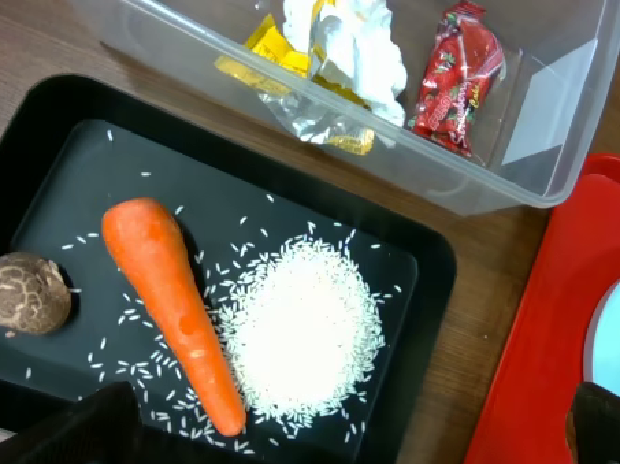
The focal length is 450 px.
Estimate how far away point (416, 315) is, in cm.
30.9
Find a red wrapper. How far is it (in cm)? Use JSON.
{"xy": [464, 62], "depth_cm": 32.2}
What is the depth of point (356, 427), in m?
0.301
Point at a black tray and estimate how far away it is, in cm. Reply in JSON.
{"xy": [93, 151], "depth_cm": 27.7}
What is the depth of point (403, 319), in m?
0.316
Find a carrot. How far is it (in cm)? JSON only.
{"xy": [143, 237], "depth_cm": 24.3}
